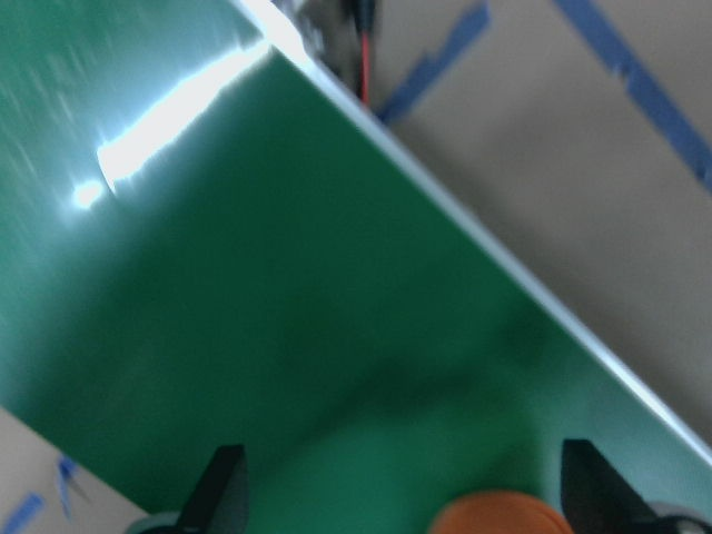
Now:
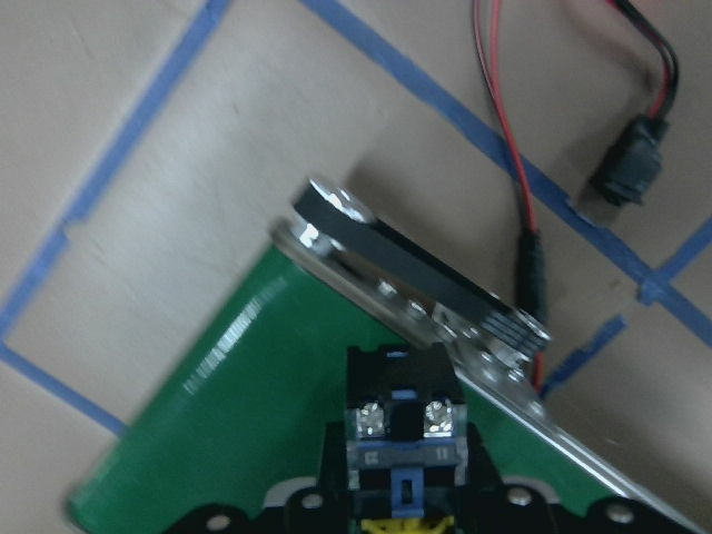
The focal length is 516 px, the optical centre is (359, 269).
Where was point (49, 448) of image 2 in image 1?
out of view
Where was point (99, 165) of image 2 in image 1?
out of view
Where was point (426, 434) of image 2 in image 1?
out of view
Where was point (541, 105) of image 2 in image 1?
out of view
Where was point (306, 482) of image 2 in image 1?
on the gripper
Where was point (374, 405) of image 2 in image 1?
out of view
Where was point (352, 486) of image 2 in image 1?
moved
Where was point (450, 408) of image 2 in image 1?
moved
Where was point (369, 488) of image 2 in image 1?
moved
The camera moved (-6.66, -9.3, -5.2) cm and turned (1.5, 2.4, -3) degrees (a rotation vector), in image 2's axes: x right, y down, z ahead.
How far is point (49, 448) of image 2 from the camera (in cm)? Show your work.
Same point in image 1: out of view, so can't triangulate
Depth ≈ 29.4 cm
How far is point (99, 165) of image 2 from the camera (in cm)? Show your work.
Same point in image 1: out of view, so can't triangulate
Depth ≈ 23.8 cm
